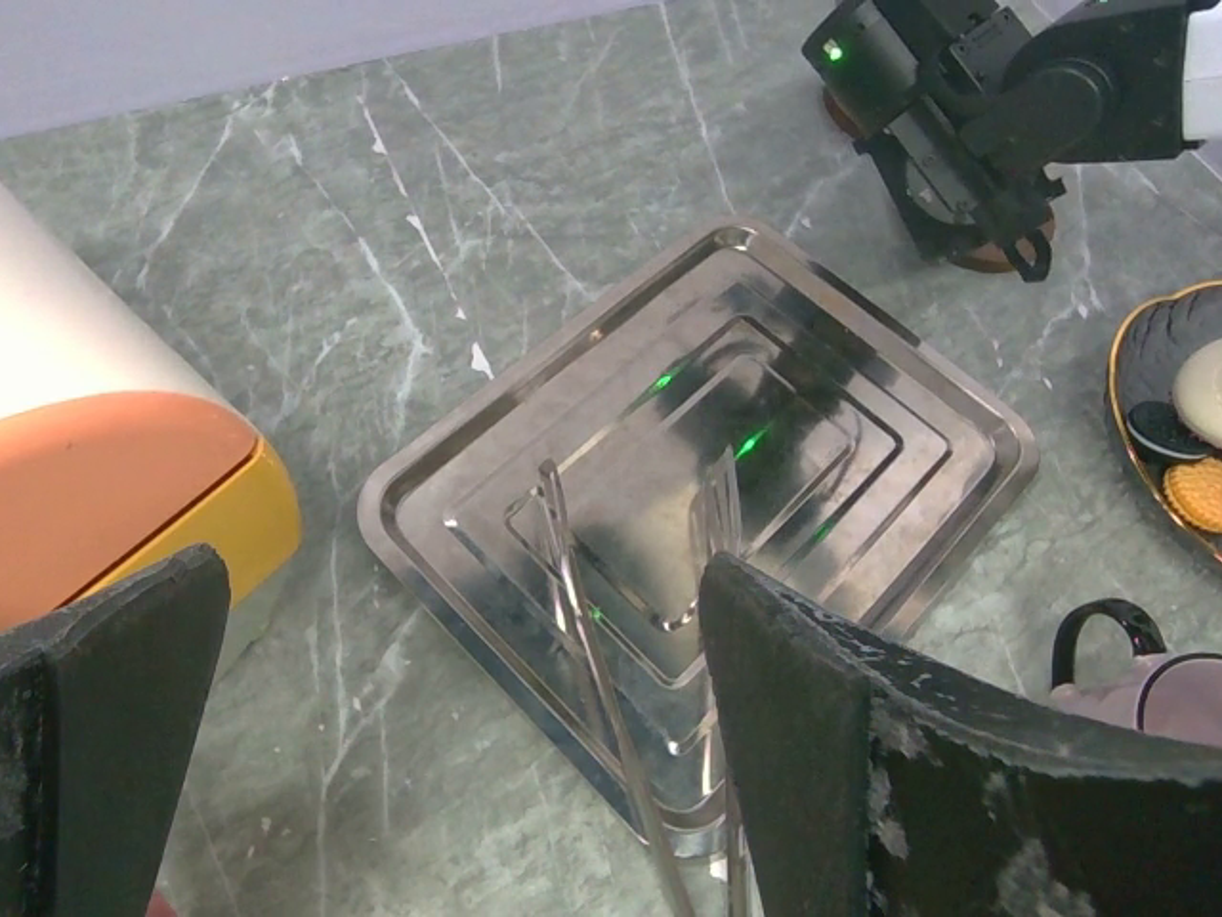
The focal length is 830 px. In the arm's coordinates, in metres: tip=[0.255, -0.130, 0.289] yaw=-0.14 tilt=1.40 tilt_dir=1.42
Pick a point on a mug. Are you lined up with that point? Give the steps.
Mug: at (1196, 698)
Going straight down, the gripper lands at: (438, 787)
Gap right in the image ≈ 0.337 m
Gap up in the image ≈ 0.034 m
Image right, in the arm's axes = (cos(yaw), sin(yaw)) = (cos(-0.14), sin(-0.14)) = (0.990, -0.140)
Image up, in the arm's axes = (-sin(yaw), cos(yaw)) = (0.140, 0.990)
Move = gap right · image right + gap up · image up = 0.337 · (0.990, -0.140) + 0.034 · (0.140, 0.990) = (0.338, -0.014) m
Goal = tip + move = (0.255, -0.130) + (0.338, -0.014) = (0.593, -0.144) m
Distance to move = √(0.338² + (-0.014)²) = 0.338 m
Lined up (within 0.02 m)? 0.338 ≥ 0.02, so no
